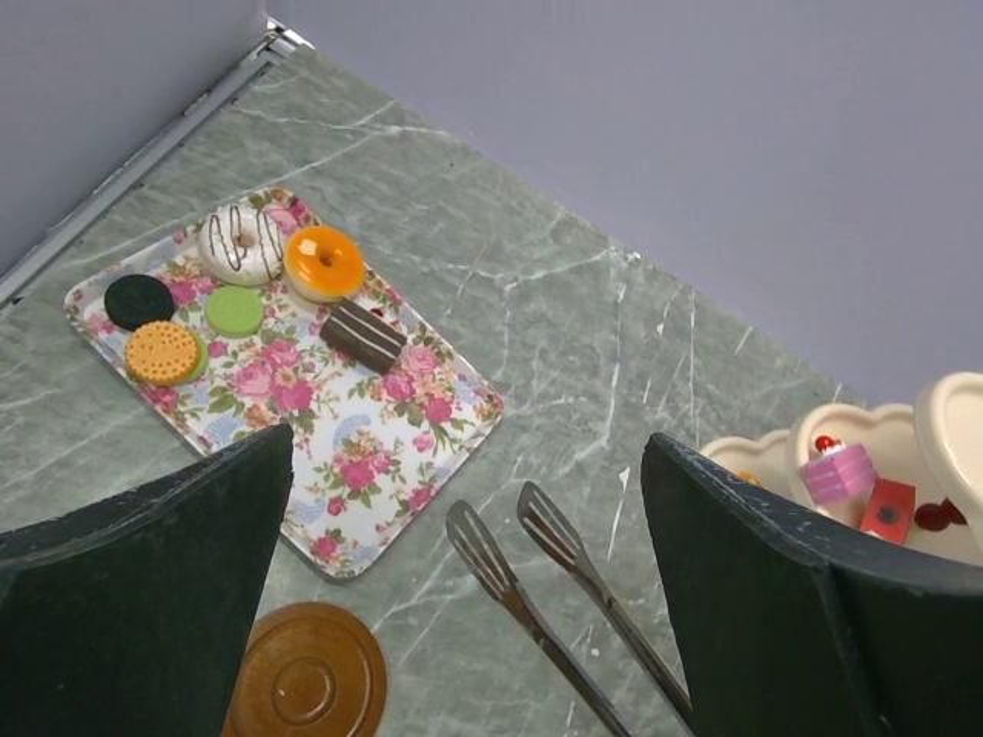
Q: For 'the gripper does not have the orange doughnut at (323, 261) on its ___ side' to be inaccurate in the camera view, which word goes in the blank, left or right?
A: left
Q: Suppose the orange doughnut and a cup placed at the exact middle of the image trade positions. Which way does the orange doughnut travel, left or right?
A: right
